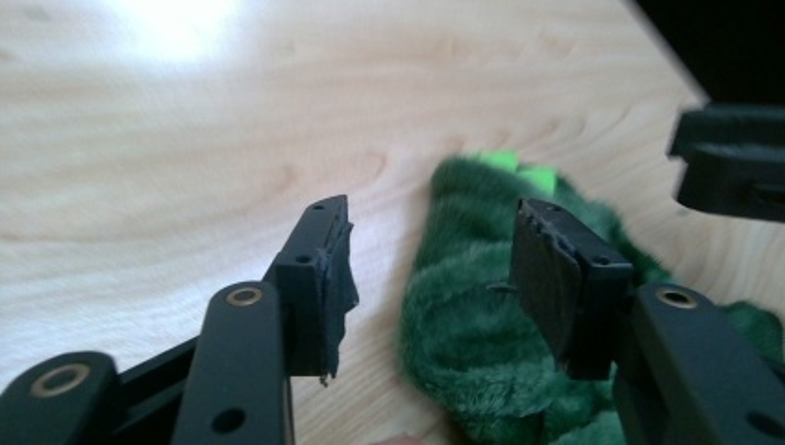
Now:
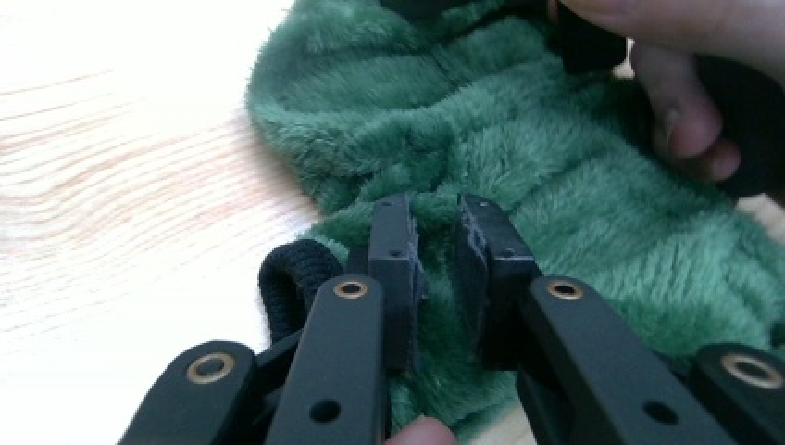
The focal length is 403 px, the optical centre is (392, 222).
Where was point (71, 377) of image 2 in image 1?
out of view
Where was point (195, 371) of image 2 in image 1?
on the gripper
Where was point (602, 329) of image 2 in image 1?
on the gripper
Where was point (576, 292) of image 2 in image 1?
on the gripper
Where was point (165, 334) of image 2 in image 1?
out of view
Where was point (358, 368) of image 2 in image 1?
on the gripper
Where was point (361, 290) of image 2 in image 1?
on the gripper
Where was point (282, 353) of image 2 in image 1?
on the gripper
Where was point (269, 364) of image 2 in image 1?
on the gripper
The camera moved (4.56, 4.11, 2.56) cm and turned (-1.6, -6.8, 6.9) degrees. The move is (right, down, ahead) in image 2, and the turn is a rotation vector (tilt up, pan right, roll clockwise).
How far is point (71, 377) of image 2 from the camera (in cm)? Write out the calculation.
Match in image 1: out of view, so can't triangulate
Depth ≈ 8.3 cm
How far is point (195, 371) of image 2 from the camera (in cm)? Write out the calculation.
Match in image 1: it moves with the camera, so can't triangulate
Depth ≈ 5.6 cm
